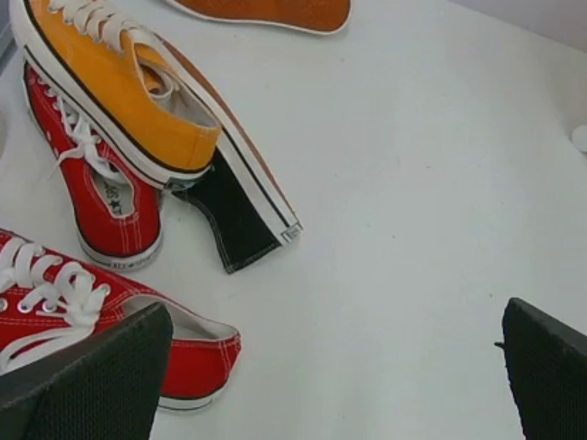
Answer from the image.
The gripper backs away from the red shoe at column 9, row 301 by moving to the right.
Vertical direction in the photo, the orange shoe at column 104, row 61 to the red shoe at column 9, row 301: down.
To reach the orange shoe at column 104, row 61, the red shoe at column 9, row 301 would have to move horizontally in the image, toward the right.
